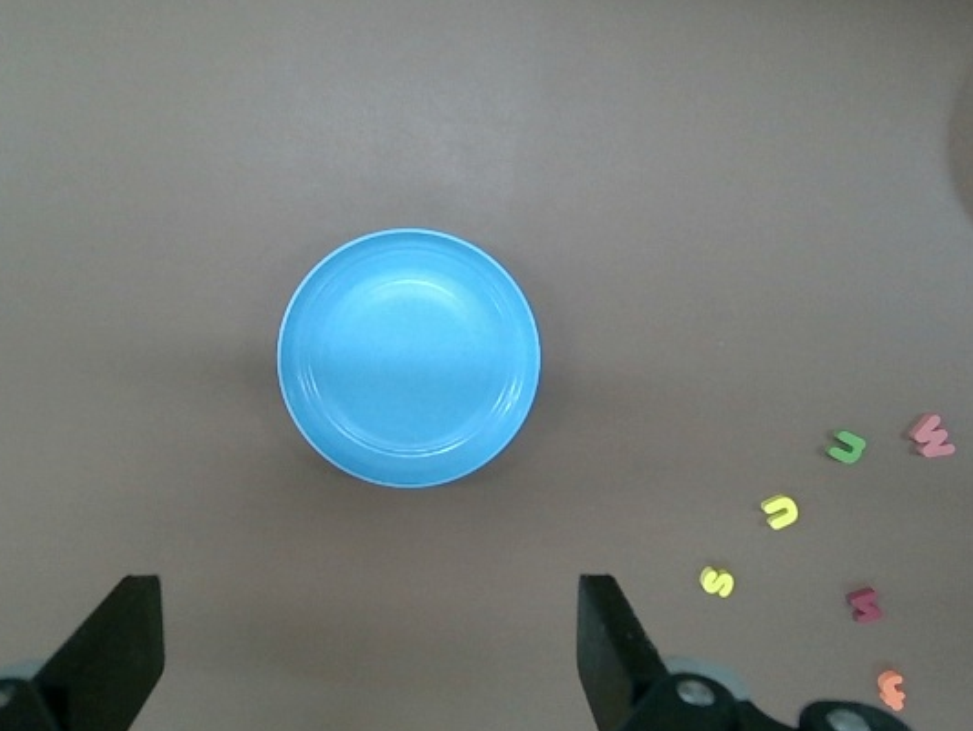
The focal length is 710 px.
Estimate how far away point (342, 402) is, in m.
0.552
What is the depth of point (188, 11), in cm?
52.7
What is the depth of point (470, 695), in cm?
59.0
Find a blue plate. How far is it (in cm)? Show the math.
Pixel: (408, 346)
Edge pixels: (278, 358), (539, 358)
Apparent span = 539 - 278 = 261 px
Actual span ~ 19.6 cm
Distance = focal length * actual span / apparent span = 710 * 19.6 / 261 = 53.3 cm
